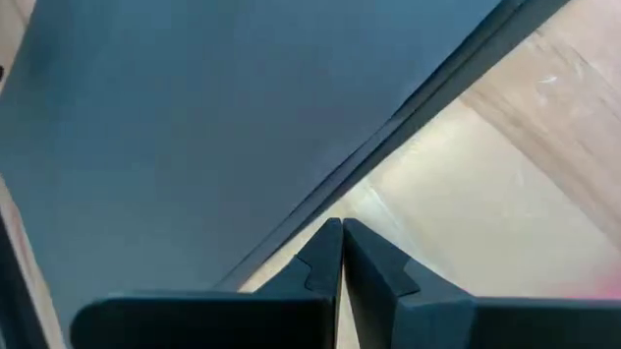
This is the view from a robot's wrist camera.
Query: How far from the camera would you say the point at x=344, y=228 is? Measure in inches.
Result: 3.7 in
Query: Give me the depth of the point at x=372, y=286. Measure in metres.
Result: 0.071 m
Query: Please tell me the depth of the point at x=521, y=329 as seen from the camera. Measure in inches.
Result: 1.4 in
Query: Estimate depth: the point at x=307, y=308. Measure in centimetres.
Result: 3.4 cm
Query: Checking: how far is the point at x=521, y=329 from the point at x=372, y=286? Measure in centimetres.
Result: 3.8 cm
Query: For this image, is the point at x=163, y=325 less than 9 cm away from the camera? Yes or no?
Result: yes
